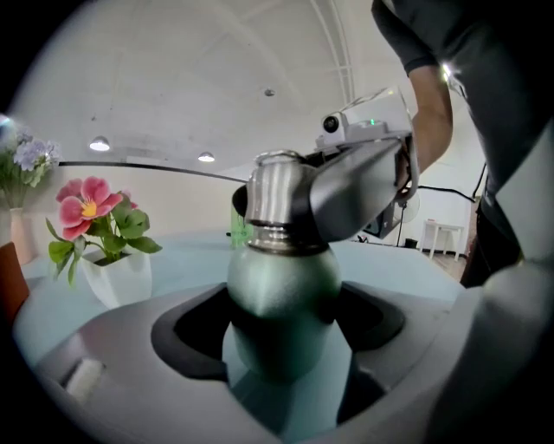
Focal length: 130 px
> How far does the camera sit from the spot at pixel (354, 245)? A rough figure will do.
About 38 cm.
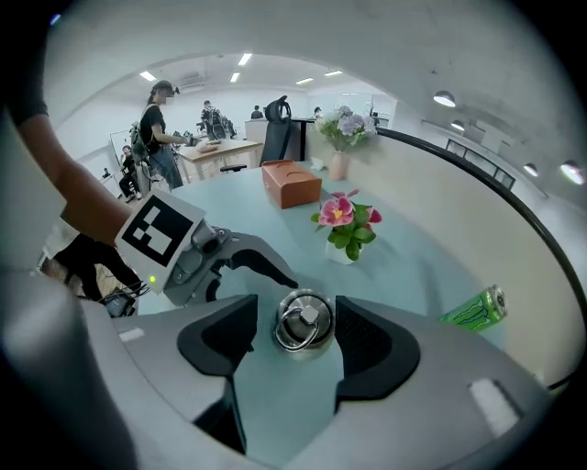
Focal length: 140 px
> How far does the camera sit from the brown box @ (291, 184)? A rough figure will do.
About 39 cm.
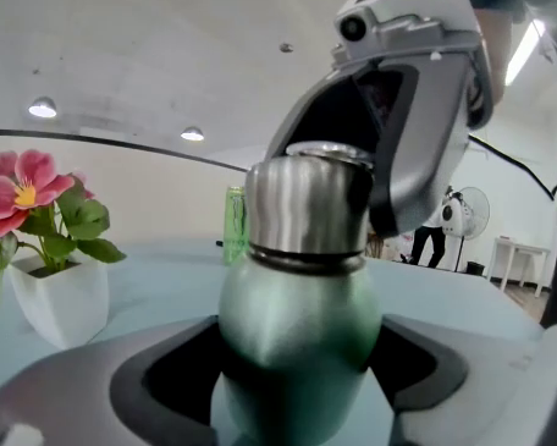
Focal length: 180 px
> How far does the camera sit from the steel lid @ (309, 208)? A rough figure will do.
About 7 cm.
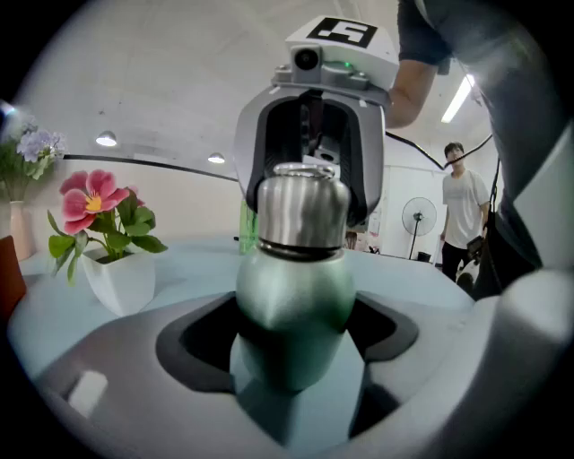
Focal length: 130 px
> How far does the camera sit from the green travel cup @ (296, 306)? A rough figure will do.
About 7 cm.
